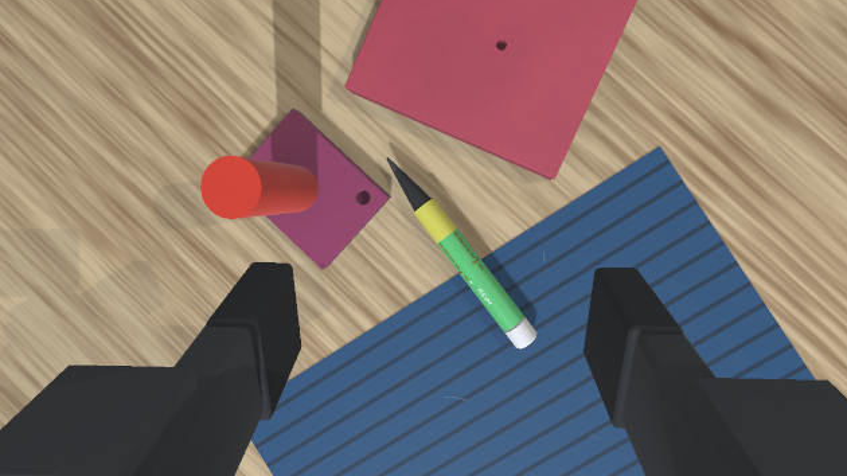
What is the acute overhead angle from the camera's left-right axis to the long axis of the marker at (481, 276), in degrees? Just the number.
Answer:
52
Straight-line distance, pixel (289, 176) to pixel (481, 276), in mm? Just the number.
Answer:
103
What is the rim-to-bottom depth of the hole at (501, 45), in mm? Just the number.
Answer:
8
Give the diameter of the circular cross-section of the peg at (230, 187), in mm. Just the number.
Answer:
24
